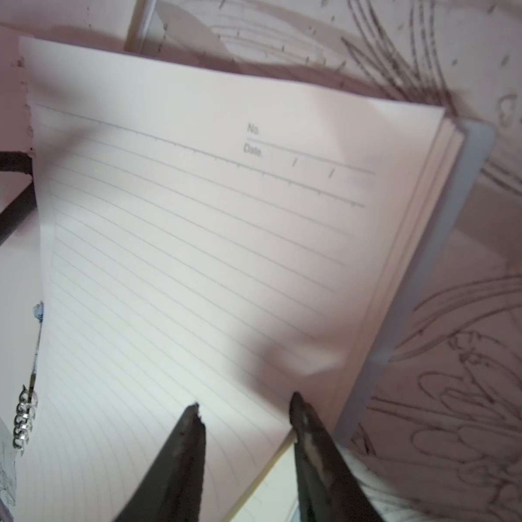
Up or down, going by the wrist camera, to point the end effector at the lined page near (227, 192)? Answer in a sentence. Move the hand up.
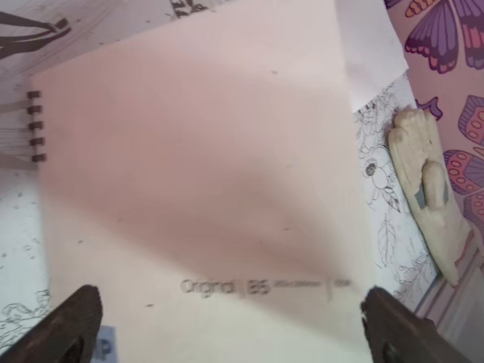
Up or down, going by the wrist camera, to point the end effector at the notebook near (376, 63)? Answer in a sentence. Move the hand up.
